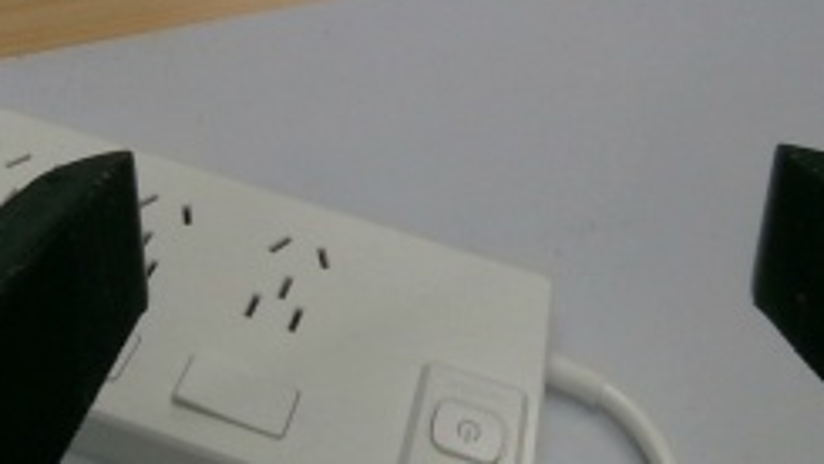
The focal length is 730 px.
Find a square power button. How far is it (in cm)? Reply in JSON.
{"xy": [462, 452], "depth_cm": 17.7}
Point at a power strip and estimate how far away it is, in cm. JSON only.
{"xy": [324, 395], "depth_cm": 18.5}
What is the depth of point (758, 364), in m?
0.24
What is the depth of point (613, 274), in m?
0.26
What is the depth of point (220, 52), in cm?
32.8
